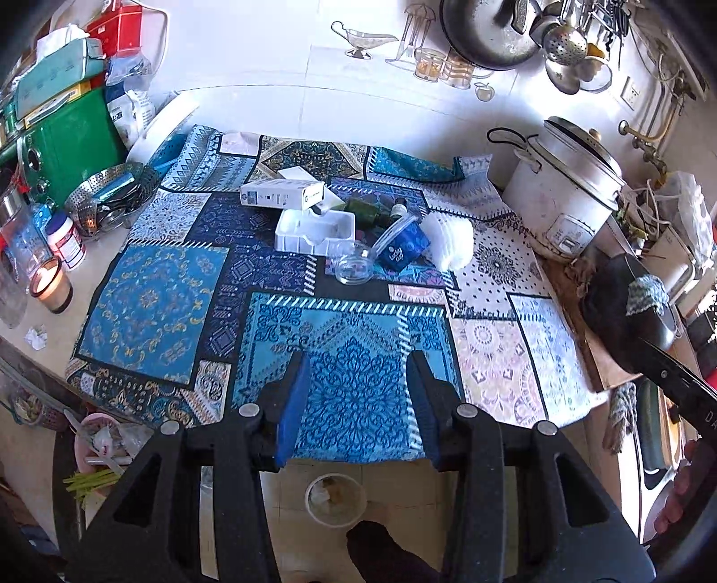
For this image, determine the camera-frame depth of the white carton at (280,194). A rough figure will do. about 359 millimetres
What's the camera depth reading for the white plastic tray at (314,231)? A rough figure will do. about 375 millimetres
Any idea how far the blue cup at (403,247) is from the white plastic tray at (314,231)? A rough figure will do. about 126 millimetres
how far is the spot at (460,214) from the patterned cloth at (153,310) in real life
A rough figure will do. about 557 millimetres
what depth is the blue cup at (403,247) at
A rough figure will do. about 342 millimetres
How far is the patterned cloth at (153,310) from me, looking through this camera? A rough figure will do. about 266 millimetres
